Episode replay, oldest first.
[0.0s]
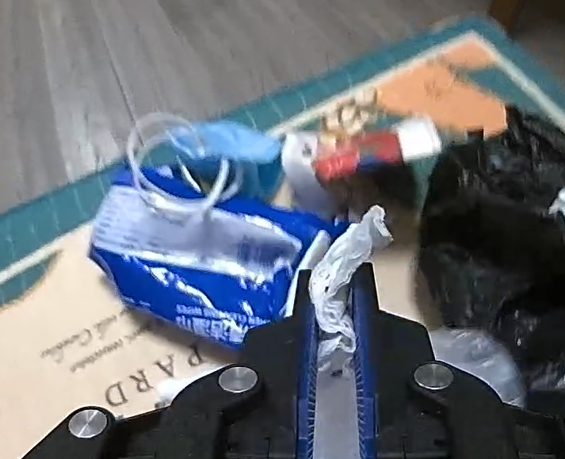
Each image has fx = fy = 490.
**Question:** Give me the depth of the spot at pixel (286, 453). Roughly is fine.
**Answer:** 73 millimeters.

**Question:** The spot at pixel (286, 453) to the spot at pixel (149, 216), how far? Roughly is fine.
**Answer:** 184 millimeters.

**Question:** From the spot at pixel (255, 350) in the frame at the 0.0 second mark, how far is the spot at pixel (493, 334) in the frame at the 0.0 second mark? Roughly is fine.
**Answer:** 123 millimeters.

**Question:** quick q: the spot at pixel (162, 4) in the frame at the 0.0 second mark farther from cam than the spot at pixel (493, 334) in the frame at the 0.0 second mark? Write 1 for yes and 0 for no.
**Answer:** 1

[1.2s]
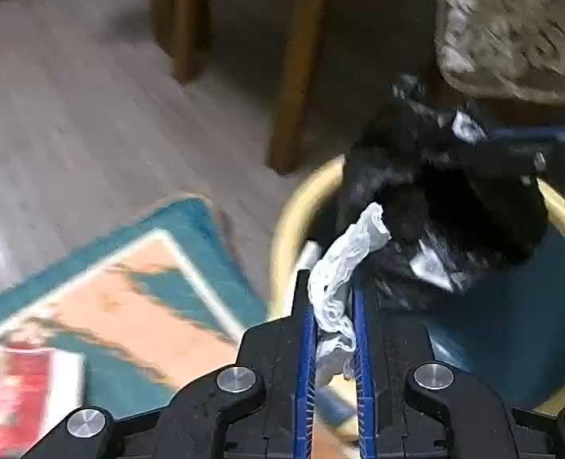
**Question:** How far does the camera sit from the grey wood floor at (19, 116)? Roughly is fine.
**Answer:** 816 millimeters.

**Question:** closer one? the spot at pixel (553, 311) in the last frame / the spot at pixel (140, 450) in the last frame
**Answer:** The spot at pixel (140, 450) in the last frame.

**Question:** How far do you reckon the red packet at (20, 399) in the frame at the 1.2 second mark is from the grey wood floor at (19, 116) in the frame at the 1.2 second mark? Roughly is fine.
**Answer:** 726 millimeters.

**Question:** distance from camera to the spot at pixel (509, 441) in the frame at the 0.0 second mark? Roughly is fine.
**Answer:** 63 millimeters.

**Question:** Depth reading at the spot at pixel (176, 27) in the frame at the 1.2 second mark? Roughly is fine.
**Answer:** 820 millimeters.

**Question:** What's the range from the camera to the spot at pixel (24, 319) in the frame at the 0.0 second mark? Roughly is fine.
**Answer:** 274 millimeters.

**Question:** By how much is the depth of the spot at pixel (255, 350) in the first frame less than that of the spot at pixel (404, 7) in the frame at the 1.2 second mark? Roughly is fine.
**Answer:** 1043 millimeters.

